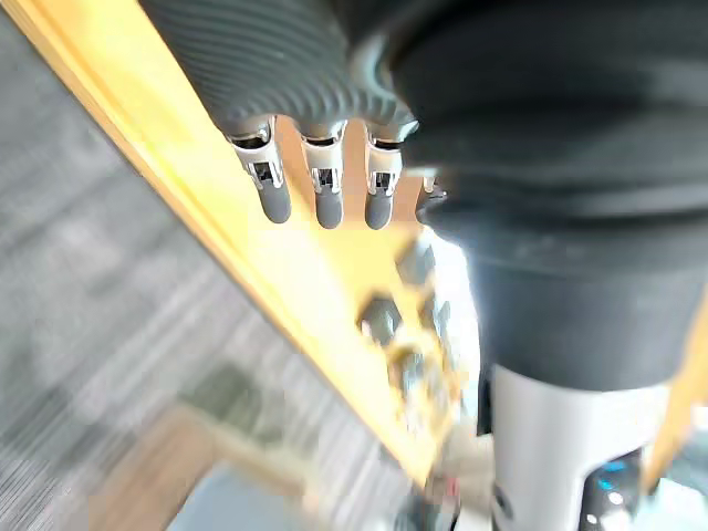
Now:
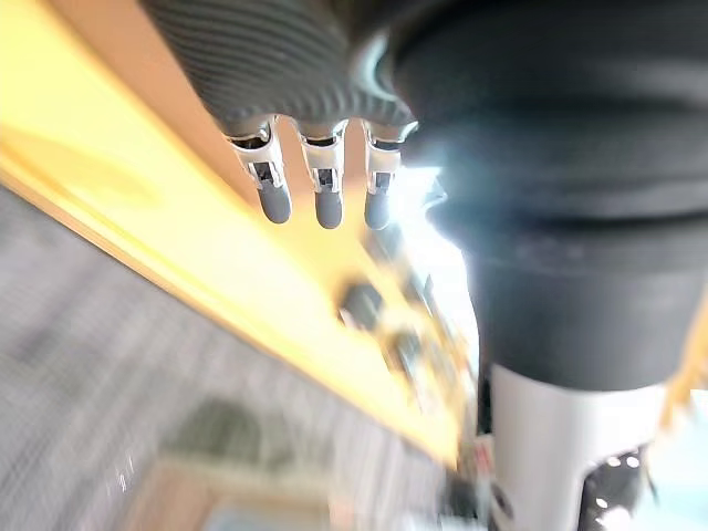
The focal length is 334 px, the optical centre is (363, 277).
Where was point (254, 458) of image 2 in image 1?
[249, 428]
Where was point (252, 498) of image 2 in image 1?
[247, 463]
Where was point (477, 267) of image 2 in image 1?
on the gripper
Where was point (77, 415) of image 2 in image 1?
[122, 352]
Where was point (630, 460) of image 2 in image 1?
on the gripper
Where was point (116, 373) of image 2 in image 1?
[161, 324]
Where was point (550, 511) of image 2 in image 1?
on the gripper
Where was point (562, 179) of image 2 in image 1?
on the gripper
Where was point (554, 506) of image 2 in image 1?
on the gripper
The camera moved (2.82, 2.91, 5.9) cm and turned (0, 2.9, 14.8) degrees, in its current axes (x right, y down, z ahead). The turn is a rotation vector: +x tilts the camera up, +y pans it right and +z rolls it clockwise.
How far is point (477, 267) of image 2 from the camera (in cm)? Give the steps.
In image 1: it moves with the camera, so can't triangulate
Estimated depth: about 6.1 cm
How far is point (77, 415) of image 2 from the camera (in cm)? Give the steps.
In image 1: (122, 352)
Lens distortion: small
Corrected for the turn = (122, 352) rotated by (0, -2.9, -14.8) degrees = (124, 418)
Disparity in x = 124 - 77 = 47 px
Pixels from centre = 124 - 363 = -239 px
Depth = (focal length * move right - pixels from centre * move ahead) / disparity = (334 * 2.82 - (-239) * 5.9) / 47 = (941.88 - (-1410.1)) / 47 = 2351.98 / 47 = 50.0 cm
